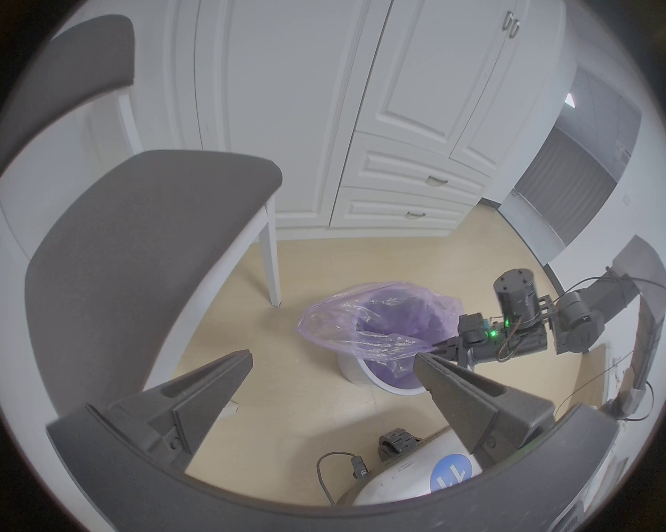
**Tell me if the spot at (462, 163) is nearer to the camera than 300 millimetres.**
No.

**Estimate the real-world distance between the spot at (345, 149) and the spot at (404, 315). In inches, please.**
18.8 inches.

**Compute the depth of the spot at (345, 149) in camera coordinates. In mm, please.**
463 millimetres.

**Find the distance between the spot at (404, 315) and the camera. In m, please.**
0.403 metres.

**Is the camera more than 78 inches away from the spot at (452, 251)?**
No.

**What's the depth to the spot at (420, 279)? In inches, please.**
29.7 inches.

